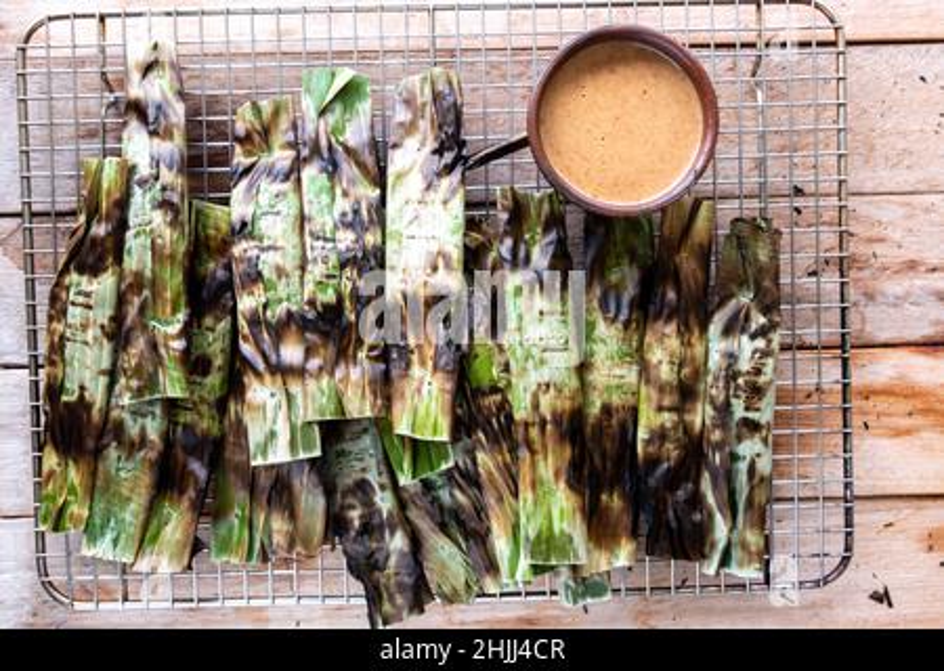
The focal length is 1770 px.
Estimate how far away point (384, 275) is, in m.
0.936
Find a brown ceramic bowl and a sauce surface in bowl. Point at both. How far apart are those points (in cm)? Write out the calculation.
Brown ceramic bowl: at (674, 57), depth ≈ 90.4 cm
Sauce surface in bowl: at (619, 122), depth ≈ 89.9 cm
Offset in the image plane ≈ 4.4 cm
Depth offset = 90.4 − 89.9 = 0.5 cm
Total distance = √(offset in the image plane² + depth offset²) = √(4.4² + 0.5²) = 4.4 cm
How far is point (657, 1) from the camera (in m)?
0.993
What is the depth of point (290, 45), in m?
0.998
